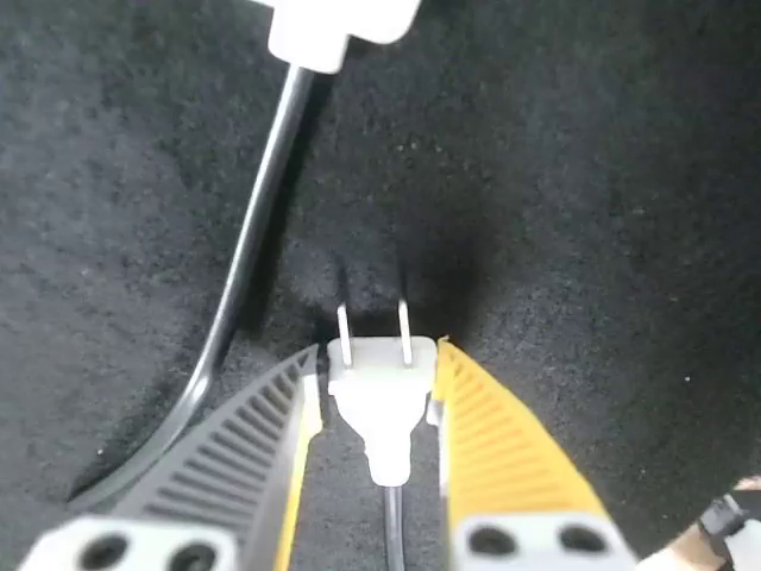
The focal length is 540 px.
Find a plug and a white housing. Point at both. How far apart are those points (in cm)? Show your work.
Plug: pixel (377, 400), depth ≈ 11.2 cm
White housing: pixel (341, 27), depth ≈ 8.4 cm
Offset in the image plane ≈ 6.4 cm
Depth offset = 11.2 - 8.4 = 2.8 cm
Total distance = sqrt(offset in the image plane^2 + depth offset^2) = sqrt(6.4^2 + 2.8^2) = 7.0 cm
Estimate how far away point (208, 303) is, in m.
0.117
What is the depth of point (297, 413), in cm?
10.3
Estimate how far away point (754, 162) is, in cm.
10.6
